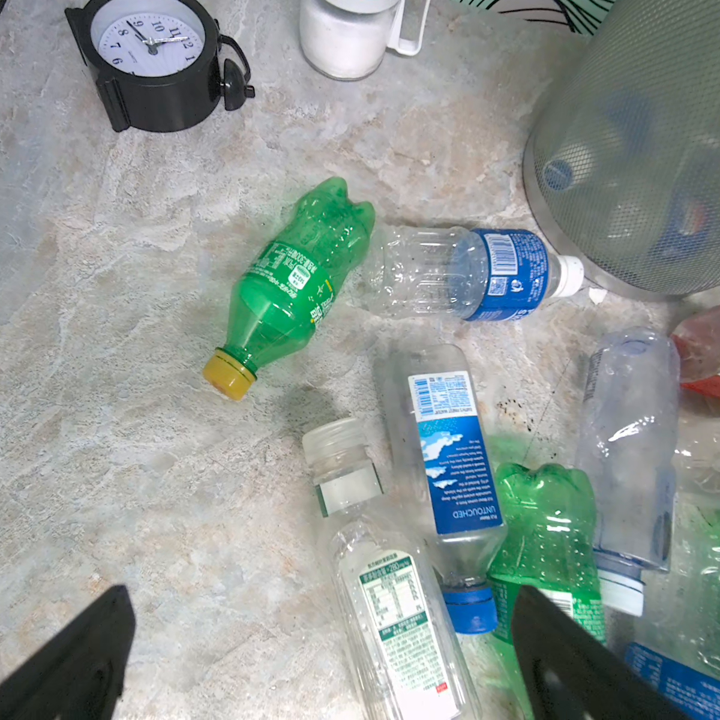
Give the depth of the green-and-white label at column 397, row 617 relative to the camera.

About 21.0 cm.

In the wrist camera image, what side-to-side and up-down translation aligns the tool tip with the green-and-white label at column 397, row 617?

4.1 cm to the right and 11.4 cm down.

